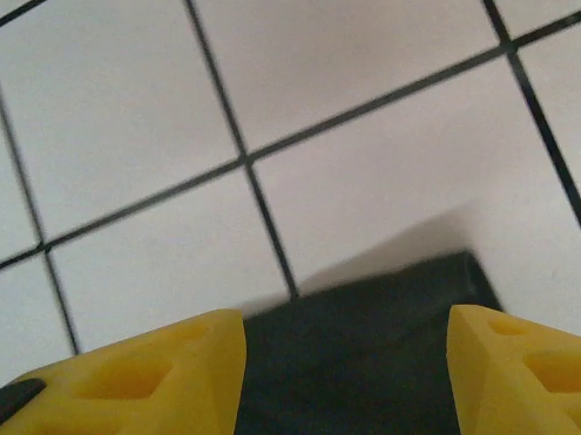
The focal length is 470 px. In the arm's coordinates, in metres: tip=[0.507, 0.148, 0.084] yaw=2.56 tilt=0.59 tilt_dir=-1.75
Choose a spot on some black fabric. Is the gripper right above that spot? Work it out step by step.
Black fabric: at (348, 360)
Where the gripper would land: (393, 274)
Gap right in the image ≈ -0.017 m
Gap up in the image ≈ -0.029 m
Image right, in the arm's axes = (cos(yaw), sin(yaw)) = (cos(2.56), sin(2.56)) = (-0.836, 0.549)
Image up, in the arm's axes = (-sin(yaw), cos(yaw)) = (-0.549, -0.836)
Move = gap right * image right + gap up * image up = -0.017 * (-0.836, 0.549) + (-0.029) * (-0.549, -0.836) = (0.030, 0.015) m
Goal = tip + move = (0.507, 0.148) + (0.030, 0.015) = (0.537, 0.163) m
Distance to move = sqrt(0.030^2 + 0.015^2) = 0.034 m
Lined up (within 0.02 m)? 0.034 >= 0.02, so no
